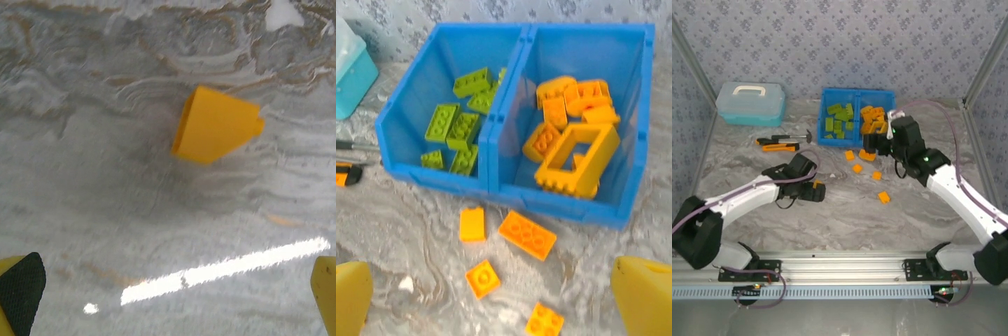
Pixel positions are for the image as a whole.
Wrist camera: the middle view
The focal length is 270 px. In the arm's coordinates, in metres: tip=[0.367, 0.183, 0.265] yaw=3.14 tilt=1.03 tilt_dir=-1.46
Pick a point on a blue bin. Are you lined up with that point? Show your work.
Blue bin: pixel (564, 203)
Going straight down, the gripper lands at: (536, 321)
Gap right in the picture: about 0.046 m
Gap up in the picture: about 0.108 m
Picture right, in the arm's axes = (cos(yaw), sin(yaw)) = (cos(3.14), sin(3.14)) = (-1.000, 0.002)
Picture up, in the arm's axes = (-sin(yaw), cos(yaw)) = (-0.002, -1.000)
Move = gap right * picture right + gap up * picture up = 0.046 * (-1.000, 0.002) + 0.108 * (-0.002, -1.000) = (-0.046, -0.108) m
New position = tip + move = (0.367, 0.183) + (-0.046, -0.108) = (0.321, 0.075) m
Distance to move = sqrt((-0.046)^2 + (-0.108)^2) = 0.117 m
Lined up (within 0.02 m)? 0.117 >= 0.02, so no
